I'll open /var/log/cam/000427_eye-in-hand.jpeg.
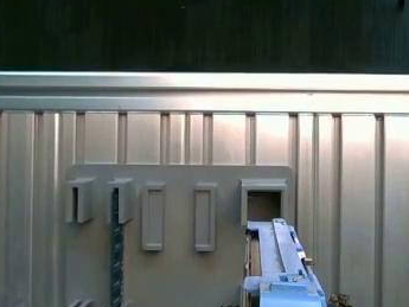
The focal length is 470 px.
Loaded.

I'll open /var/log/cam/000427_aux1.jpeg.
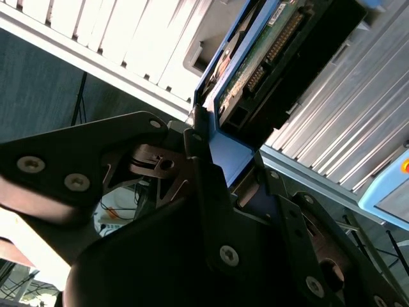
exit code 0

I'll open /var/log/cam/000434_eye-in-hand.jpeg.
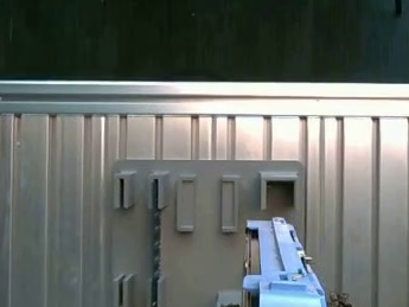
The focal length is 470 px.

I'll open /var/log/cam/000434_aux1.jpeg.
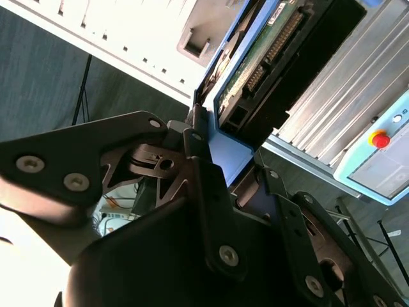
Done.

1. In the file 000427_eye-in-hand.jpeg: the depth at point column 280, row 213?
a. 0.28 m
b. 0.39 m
b.
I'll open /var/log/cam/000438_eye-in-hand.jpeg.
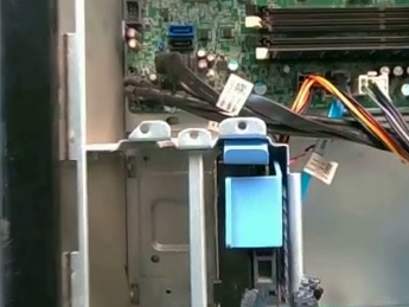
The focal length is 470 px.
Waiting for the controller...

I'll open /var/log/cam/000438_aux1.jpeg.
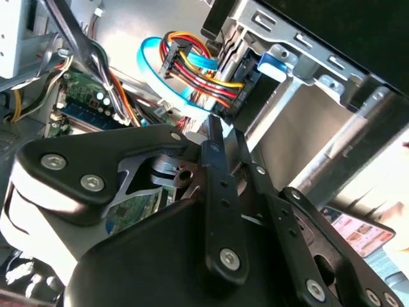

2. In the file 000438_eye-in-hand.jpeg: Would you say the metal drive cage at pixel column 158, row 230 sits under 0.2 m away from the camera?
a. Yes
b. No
b.
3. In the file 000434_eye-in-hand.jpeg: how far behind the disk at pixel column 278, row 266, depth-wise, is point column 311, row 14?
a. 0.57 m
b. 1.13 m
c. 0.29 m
b.
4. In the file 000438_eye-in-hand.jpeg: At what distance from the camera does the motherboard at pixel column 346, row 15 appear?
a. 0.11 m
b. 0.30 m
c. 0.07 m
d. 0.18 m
b.
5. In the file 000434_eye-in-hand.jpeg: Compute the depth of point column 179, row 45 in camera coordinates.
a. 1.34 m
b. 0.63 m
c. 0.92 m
a.
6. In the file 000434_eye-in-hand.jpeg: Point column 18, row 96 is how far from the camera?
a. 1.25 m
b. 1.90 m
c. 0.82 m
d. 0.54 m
d.
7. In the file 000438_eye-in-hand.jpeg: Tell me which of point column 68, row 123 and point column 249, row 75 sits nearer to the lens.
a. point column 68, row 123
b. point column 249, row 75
a.
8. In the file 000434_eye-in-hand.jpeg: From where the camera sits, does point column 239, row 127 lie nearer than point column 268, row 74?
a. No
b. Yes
b.
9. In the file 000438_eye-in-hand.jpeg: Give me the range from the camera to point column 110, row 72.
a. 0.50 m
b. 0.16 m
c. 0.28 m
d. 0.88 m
c.
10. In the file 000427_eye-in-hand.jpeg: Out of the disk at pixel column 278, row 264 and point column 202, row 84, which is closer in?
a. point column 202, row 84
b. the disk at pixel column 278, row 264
b.
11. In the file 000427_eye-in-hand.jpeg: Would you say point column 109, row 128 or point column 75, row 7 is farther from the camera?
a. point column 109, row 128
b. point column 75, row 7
b.
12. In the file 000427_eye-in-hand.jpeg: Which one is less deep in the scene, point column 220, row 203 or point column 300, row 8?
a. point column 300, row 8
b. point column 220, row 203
b.
